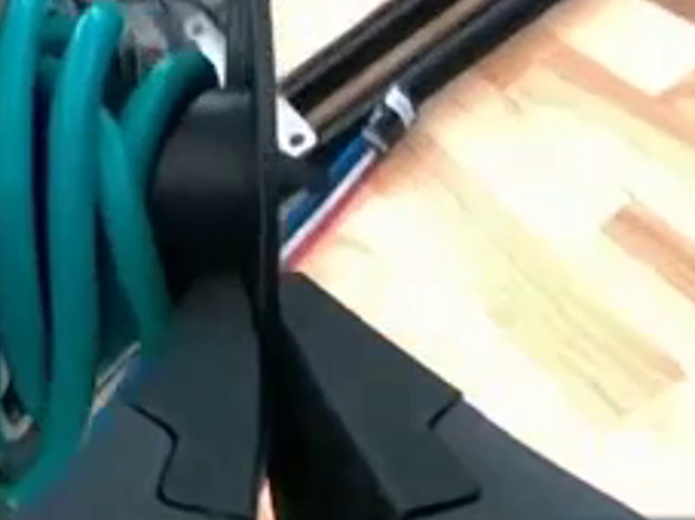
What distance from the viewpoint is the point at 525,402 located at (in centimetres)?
44.2

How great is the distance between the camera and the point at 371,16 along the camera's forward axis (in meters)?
0.605

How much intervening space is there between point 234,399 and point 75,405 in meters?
0.041

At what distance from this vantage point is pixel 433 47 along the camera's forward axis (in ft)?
1.881

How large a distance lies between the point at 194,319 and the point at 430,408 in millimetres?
24

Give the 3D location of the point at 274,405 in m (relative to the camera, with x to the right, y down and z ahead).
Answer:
(-0.007, 0.013, 0.089)

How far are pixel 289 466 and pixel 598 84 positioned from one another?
1.554ft

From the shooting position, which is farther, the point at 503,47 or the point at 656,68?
the point at 503,47

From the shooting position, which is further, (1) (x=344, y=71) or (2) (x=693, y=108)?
(1) (x=344, y=71)

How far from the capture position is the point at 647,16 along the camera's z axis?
1.786 feet

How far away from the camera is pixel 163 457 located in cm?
6.5

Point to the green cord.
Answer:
(59, 215)

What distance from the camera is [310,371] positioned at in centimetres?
8.1

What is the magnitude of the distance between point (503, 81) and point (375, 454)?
0.510 m

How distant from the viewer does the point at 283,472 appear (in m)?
0.090

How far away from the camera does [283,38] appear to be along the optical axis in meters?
0.661

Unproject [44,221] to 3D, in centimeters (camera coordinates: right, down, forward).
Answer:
(-3.3, -0.4, 10.5)

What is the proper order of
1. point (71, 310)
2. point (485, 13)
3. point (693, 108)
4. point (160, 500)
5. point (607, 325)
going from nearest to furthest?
point (160, 500) → point (71, 310) → point (607, 325) → point (693, 108) → point (485, 13)
